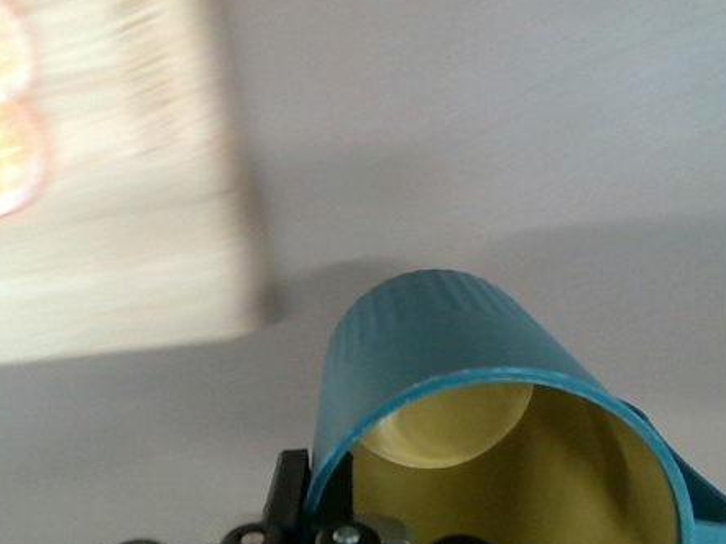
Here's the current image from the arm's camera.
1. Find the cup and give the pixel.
column 468, row 350
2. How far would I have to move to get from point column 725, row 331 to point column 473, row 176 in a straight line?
Approximately 125 mm.
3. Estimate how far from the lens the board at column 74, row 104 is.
That's 266 mm.
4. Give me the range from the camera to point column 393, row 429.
It's about 239 mm away.
